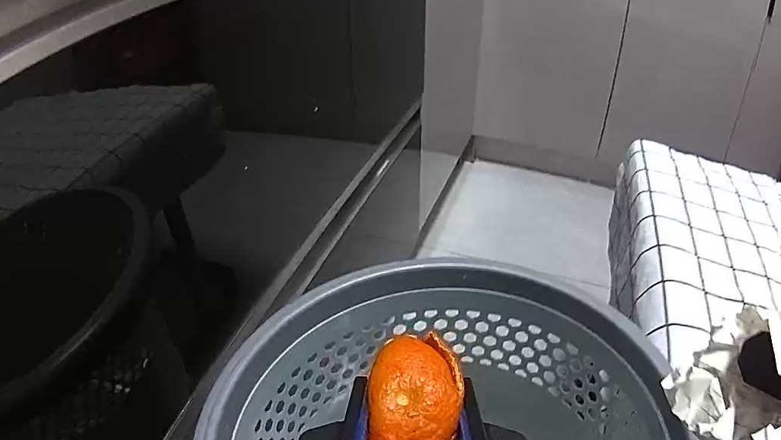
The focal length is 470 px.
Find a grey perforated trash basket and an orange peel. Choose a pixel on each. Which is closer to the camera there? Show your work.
Grey perforated trash basket: at (563, 342), depth ≈ 29.6 cm
Orange peel: at (412, 420), depth ≈ 9.9 cm
Compare the depths: 9.9 < 29.6
Closer: orange peel
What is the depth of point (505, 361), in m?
0.33
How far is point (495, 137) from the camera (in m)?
1.23
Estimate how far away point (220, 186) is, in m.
0.29
